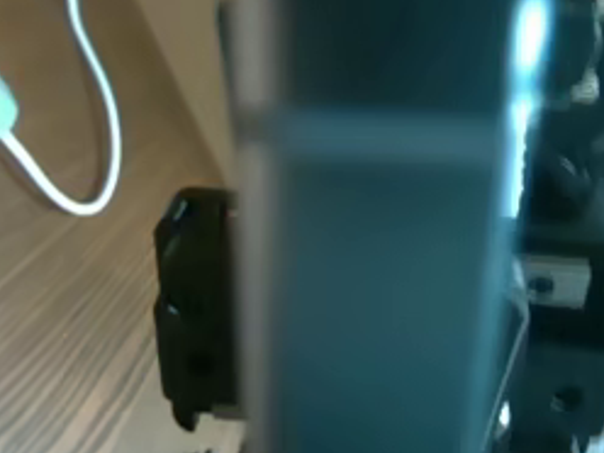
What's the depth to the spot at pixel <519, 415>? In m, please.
approximately 0.178 m
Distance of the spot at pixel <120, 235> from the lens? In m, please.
approximately 0.706 m
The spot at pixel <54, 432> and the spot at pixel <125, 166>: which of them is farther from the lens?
the spot at pixel <125, 166>
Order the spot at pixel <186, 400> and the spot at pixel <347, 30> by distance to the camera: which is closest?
the spot at pixel <347, 30>
